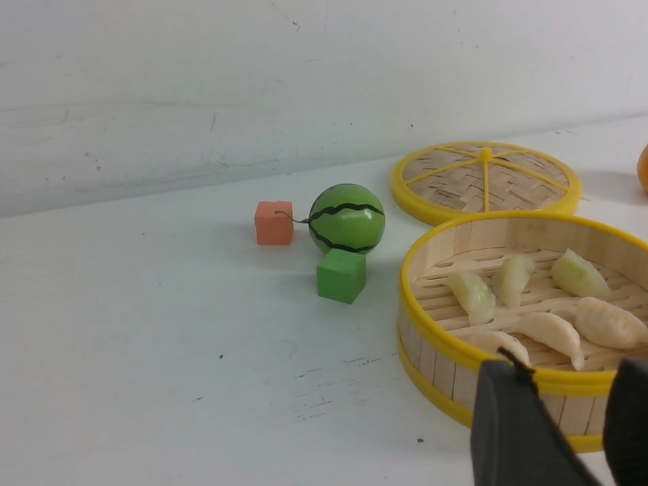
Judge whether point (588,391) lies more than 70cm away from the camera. no
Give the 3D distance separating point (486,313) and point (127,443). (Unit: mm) about 280mm
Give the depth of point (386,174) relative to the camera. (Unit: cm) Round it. about 80cm
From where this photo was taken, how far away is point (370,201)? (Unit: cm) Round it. about 59cm
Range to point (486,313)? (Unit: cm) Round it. about 47cm
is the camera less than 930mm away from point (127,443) yes
